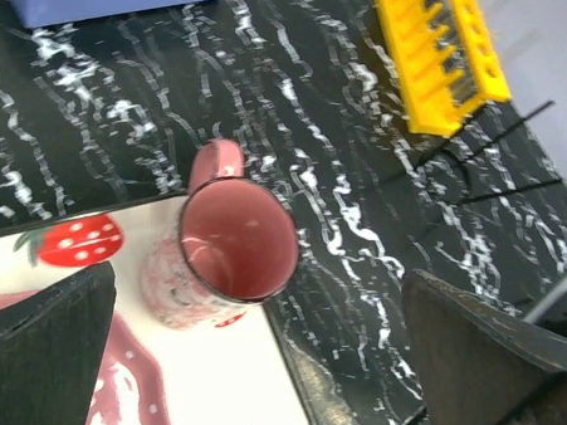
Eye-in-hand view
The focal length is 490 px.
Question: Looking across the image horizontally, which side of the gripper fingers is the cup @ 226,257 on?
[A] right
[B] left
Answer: B

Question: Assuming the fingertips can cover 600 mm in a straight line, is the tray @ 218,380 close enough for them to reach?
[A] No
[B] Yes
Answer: B

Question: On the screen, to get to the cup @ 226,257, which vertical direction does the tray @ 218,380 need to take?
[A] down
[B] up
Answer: B

